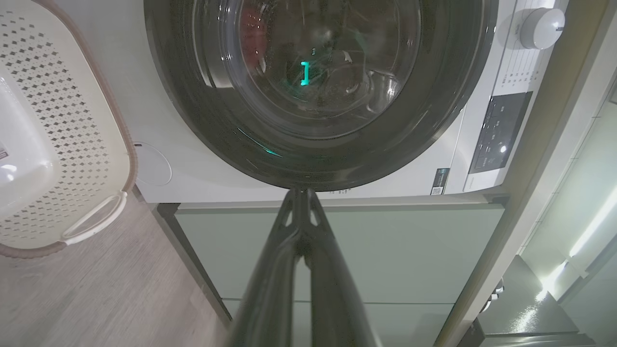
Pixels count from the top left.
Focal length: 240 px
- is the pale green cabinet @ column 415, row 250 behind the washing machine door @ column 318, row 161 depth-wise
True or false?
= true
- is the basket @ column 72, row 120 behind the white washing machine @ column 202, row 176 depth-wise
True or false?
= false
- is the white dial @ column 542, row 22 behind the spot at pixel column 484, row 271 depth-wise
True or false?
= false
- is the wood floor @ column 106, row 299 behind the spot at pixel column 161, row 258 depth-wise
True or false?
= false
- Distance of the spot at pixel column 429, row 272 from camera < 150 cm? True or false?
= true
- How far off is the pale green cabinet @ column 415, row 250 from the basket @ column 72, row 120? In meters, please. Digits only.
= 0.744
